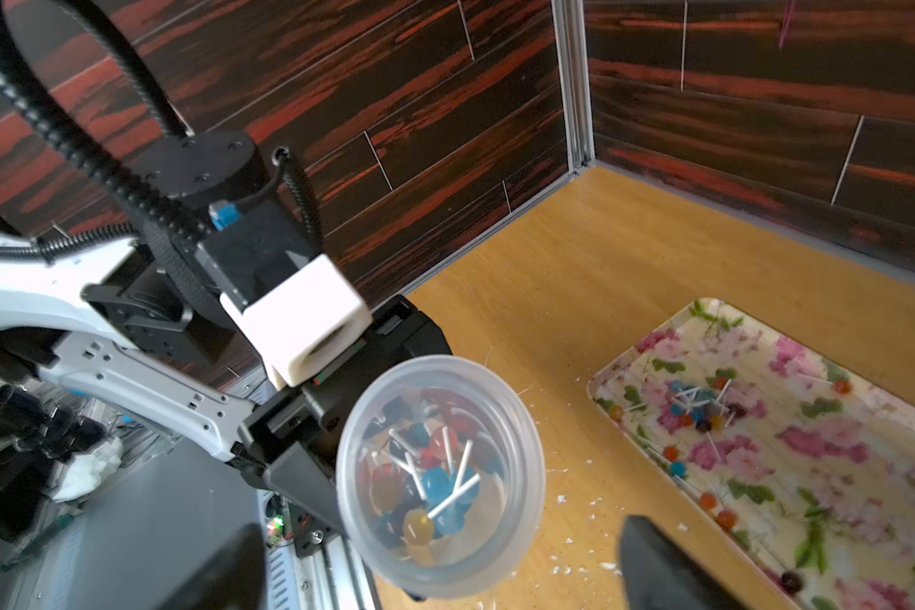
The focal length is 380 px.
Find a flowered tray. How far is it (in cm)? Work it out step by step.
Position in the image: (833, 479)
Opposite edges: (723, 529), (869, 382)
Span in the image = √((869 − 723)² + (529 − 382)²) = 207 px
Physical span ≈ 21.1 cm
Distance = focal length × physical span / span in the image = 380 × 21.1 / 207 = 38.7 cm
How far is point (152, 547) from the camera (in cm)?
60.4
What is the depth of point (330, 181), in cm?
67.1
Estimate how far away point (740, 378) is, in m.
0.44
